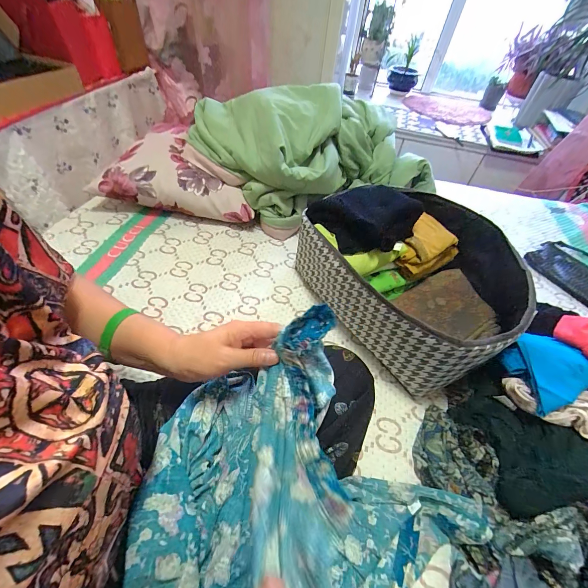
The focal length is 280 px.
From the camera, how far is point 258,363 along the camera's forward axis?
322 mm

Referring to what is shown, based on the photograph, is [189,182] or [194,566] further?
[189,182]

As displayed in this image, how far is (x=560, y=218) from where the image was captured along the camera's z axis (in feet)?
3.07

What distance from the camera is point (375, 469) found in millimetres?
442

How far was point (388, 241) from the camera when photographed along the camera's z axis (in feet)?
1.93

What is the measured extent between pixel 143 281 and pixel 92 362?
442 mm

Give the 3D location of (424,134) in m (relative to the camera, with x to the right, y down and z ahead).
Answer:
(0.701, -0.861, 1.525)

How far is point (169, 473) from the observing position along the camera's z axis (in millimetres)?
300

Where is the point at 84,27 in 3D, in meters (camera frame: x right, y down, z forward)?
(-0.772, -0.979, 1.041)

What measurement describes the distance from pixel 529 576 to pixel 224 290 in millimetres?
641

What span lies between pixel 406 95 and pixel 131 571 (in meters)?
2.44

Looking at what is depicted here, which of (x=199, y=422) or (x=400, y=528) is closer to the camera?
(x=199, y=422)

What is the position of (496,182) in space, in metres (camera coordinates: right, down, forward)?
(1.078, -0.595, 1.508)

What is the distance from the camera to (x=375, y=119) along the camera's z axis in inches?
30.30

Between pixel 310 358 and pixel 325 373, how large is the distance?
0.03 meters

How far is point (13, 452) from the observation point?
0.17m

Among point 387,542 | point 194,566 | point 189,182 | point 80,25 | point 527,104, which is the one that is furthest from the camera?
point 527,104

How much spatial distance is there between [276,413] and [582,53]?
2.25 meters

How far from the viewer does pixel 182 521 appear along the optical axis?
285 millimetres

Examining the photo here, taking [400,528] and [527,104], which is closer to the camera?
[400,528]

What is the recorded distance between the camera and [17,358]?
0.18 meters

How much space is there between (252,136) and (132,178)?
0.32 meters

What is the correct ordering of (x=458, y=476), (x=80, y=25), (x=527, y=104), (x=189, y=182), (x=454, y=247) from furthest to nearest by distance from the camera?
(x=527, y=104) → (x=80, y=25) → (x=189, y=182) → (x=454, y=247) → (x=458, y=476)
